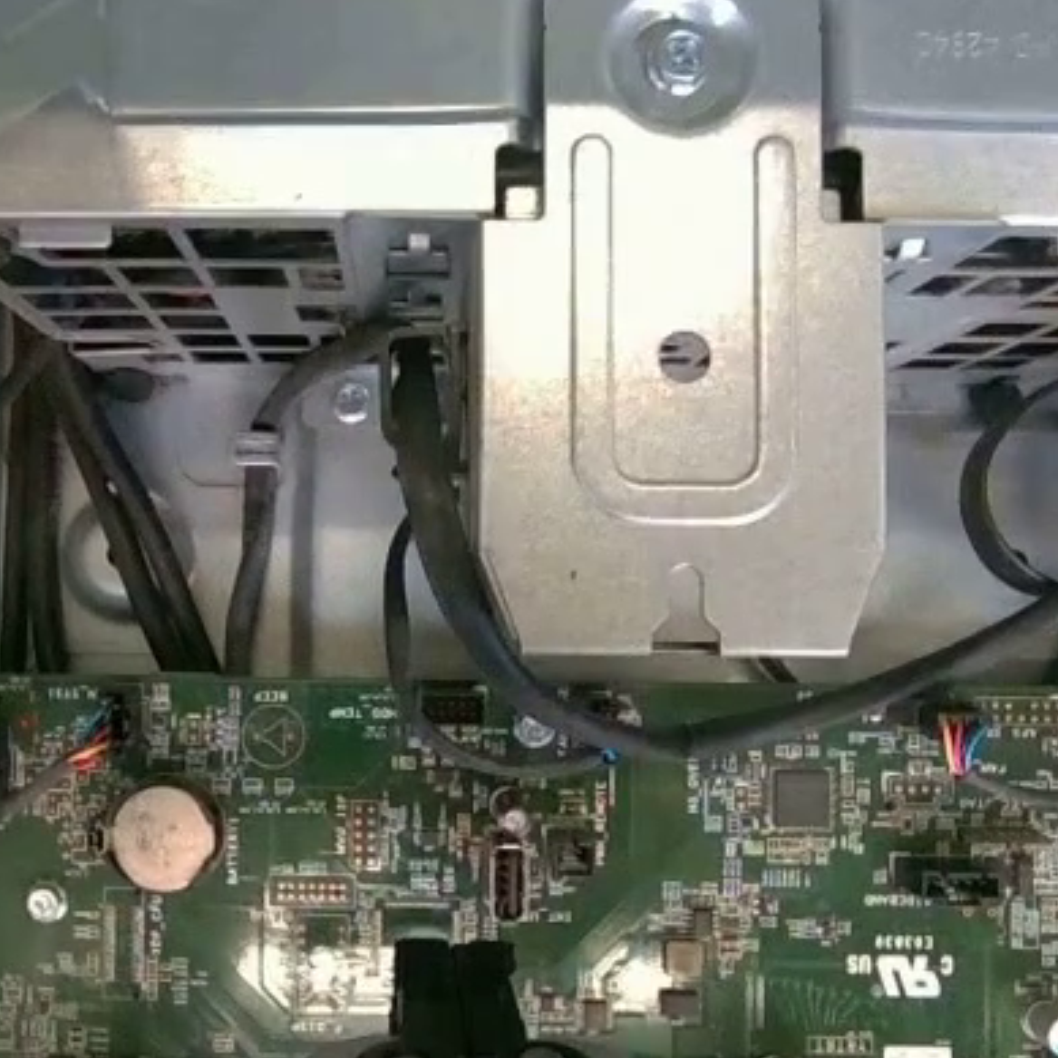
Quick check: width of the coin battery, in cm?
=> 2.0
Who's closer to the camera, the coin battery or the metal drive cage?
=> metal drive cage
